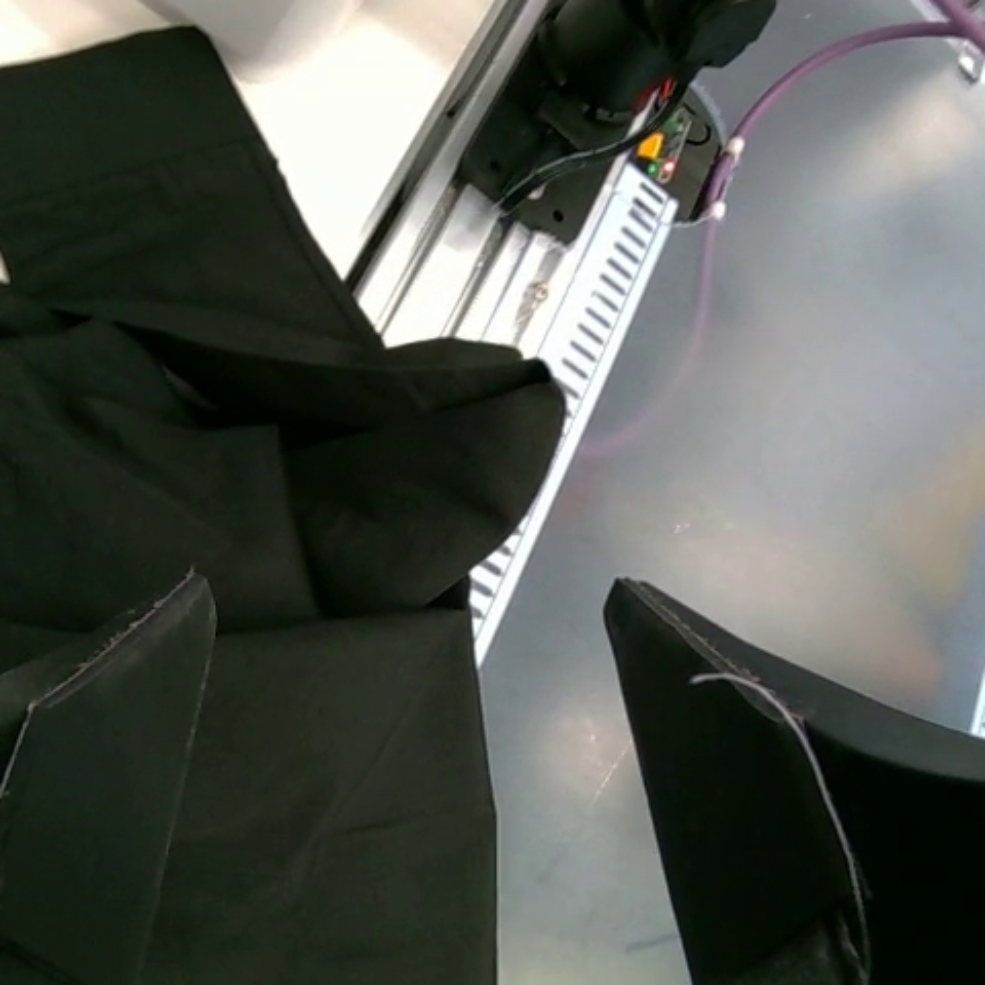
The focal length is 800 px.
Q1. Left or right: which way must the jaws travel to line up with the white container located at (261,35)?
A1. left

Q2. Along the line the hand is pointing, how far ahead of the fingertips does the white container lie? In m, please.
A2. 0.260

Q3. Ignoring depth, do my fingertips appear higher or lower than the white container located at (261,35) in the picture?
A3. lower

